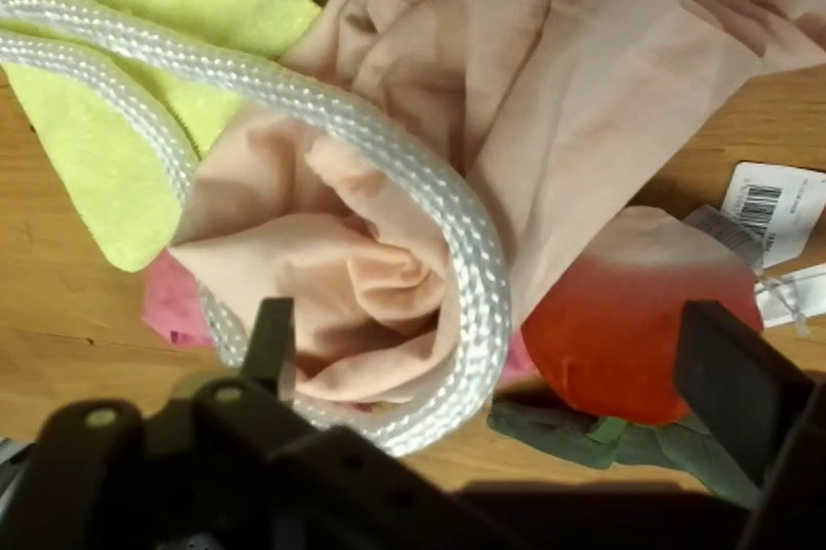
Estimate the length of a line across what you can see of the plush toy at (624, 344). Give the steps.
True span ≈ 7.8 cm
Endpoints: (571, 405), (716, 241)
Span in pixels = √((716 - 571)² + (405 - 241)²) = 219 px
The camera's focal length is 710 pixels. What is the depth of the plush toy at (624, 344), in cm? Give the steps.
Depth = focal length × true span / span in pixels = 710 × 7.8 / 219 = 25.3 cm
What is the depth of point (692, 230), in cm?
25.7
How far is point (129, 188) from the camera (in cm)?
29.1
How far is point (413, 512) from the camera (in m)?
0.08
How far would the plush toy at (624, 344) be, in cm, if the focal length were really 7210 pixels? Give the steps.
Depth = focal length × true span / span in pixels = 7210 × 7.8 / 219 = 256.8 cm
